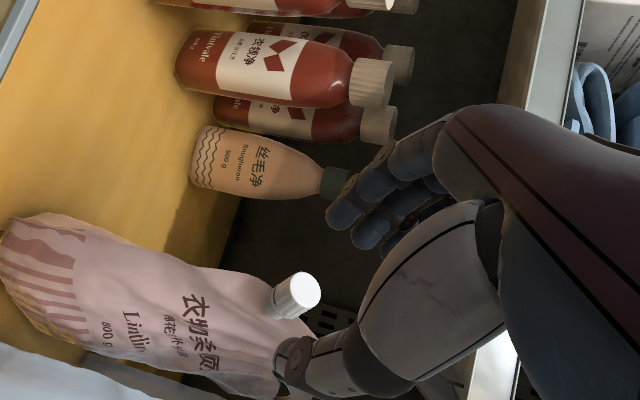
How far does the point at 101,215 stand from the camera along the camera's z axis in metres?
0.405

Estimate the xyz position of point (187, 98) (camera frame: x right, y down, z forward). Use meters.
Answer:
(-0.155, -0.119, 0.491)

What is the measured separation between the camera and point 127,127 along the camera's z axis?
1.353 ft

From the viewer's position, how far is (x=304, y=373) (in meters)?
0.110

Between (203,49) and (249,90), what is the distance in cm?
7.0

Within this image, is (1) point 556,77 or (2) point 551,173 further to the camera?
(1) point 556,77

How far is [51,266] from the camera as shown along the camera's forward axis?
290mm

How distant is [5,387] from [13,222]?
116mm

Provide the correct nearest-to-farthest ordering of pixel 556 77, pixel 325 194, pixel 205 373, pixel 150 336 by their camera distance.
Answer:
pixel 556 77, pixel 150 336, pixel 205 373, pixel 325 194

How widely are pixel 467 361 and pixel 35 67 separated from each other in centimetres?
38.2

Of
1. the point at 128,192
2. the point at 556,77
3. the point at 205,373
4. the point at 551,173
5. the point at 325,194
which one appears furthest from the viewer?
the point at 325,194

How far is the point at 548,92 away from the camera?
27.5 cm

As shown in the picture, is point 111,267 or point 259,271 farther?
point 259,271

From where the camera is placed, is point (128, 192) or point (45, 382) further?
point (128, 192)

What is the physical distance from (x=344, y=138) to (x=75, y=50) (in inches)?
11.10

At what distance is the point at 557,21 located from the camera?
0.285m

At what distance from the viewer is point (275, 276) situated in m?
0.647

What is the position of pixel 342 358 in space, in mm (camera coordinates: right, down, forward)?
(5, 37, 97)

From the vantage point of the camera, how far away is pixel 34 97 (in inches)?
12.51

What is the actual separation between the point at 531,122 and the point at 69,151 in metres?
0.372

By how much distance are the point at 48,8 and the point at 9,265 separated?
192 millimetres

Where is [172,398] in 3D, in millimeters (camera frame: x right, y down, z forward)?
(-134, 180, 381)

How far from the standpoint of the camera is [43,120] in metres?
0.328
